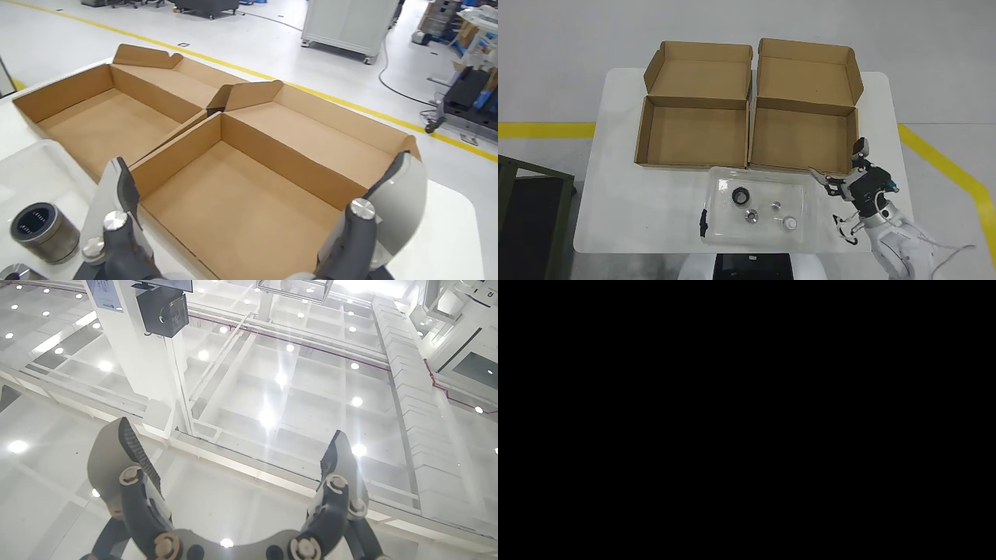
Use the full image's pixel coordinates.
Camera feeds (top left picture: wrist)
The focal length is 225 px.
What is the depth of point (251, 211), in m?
0.350
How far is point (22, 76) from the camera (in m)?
1.714
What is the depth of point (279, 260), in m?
0.298
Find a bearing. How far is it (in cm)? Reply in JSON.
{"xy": [43, 233], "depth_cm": 23.4}
